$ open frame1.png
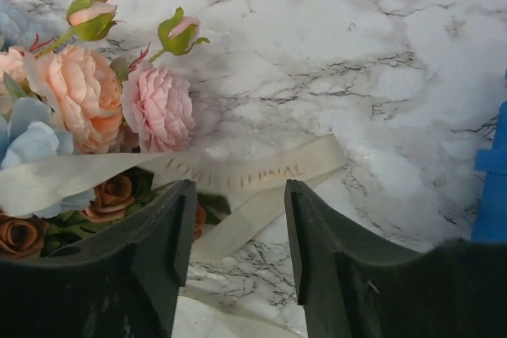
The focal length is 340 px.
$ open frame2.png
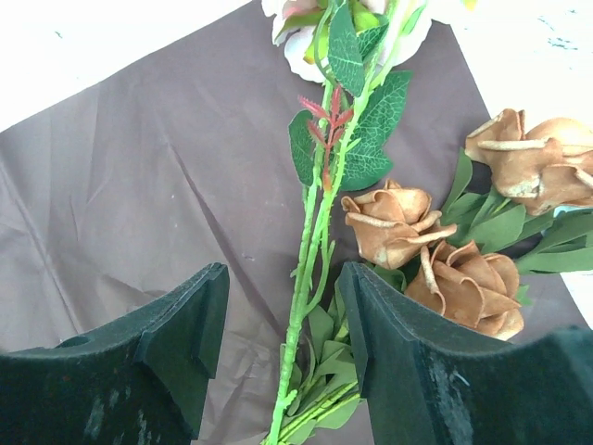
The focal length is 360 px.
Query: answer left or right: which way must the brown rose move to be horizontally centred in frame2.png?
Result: left
